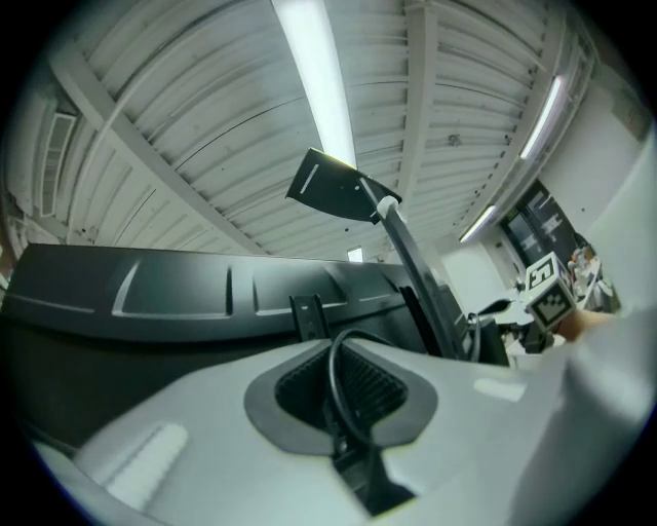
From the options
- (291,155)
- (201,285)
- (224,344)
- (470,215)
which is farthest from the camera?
(470,215)

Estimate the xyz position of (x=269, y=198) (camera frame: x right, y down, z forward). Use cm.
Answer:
(-61.8, -63.6, 141.9)

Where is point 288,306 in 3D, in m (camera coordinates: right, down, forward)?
(-0.051, 0.053, 0.179)

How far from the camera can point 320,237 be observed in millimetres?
2244

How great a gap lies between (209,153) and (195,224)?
86.6cm

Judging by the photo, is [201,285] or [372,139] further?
[372,139]

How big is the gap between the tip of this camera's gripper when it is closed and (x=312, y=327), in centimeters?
4.7

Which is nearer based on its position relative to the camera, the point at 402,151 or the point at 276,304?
the point at 276,304

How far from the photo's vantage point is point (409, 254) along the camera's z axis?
18.1 cm

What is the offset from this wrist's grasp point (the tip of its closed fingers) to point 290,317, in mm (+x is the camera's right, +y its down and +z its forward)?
(-55, 10, 58)

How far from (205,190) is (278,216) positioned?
78.7 cm

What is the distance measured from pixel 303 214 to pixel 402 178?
3.905 feet

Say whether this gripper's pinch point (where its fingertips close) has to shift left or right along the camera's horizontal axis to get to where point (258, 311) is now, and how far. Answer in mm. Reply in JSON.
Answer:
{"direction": "left", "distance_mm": 88}

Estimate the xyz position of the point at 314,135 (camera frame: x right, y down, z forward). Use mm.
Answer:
(-132, -990, 1000)

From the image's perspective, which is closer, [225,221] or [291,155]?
[291,155]

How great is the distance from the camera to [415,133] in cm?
96.8

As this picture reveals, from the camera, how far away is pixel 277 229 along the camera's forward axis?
6.054ft

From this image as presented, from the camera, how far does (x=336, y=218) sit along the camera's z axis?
6.449 feet

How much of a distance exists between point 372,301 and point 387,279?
105mm

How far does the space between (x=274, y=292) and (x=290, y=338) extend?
6.1 centimetres

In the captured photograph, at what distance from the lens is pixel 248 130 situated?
827 mm

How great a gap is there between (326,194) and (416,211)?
2460mm

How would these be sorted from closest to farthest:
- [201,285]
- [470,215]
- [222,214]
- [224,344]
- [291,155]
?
[224,344]
[201,285]
[291,155]
[222,214]
[470,215]

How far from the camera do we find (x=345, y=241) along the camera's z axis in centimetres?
252.9

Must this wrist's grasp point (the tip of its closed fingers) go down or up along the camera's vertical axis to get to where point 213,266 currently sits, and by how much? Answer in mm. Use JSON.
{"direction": "up", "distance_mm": 48}

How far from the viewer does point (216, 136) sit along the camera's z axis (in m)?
0.762

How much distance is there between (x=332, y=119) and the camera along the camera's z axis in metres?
0.644
